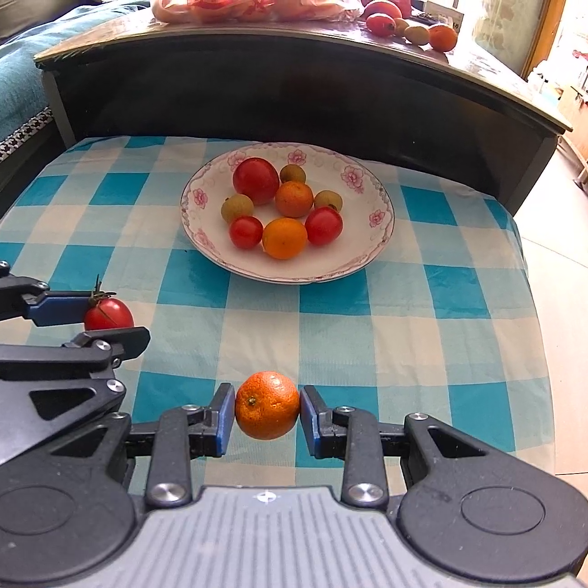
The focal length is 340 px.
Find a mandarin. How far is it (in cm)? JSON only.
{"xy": [267, 405], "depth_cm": 12.9}
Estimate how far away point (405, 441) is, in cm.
8.5
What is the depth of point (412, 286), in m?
0.258
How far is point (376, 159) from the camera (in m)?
0.340
